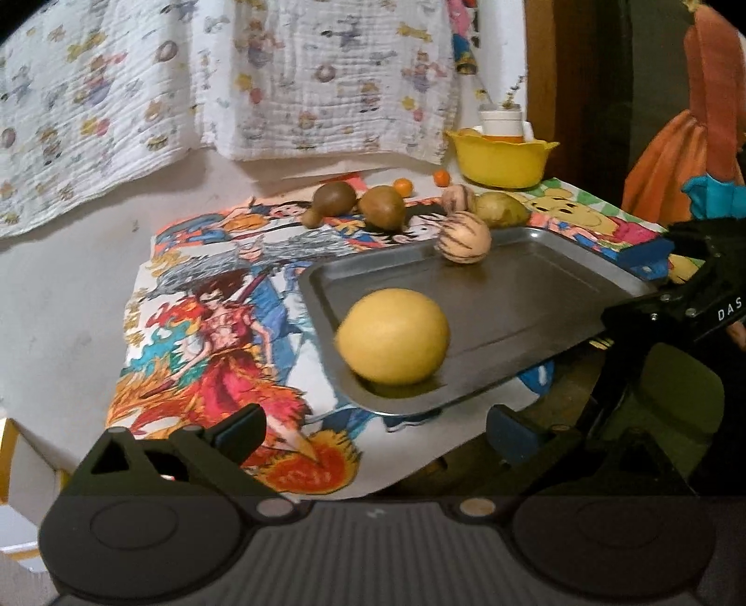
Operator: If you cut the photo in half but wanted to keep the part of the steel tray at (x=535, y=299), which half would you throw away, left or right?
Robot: left
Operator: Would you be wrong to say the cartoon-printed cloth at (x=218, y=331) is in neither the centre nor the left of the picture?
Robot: yes
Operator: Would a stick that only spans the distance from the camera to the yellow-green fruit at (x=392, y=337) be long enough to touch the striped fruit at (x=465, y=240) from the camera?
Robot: no
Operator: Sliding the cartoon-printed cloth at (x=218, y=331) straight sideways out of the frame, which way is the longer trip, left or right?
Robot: right
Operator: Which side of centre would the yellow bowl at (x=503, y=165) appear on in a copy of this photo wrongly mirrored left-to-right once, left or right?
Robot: left
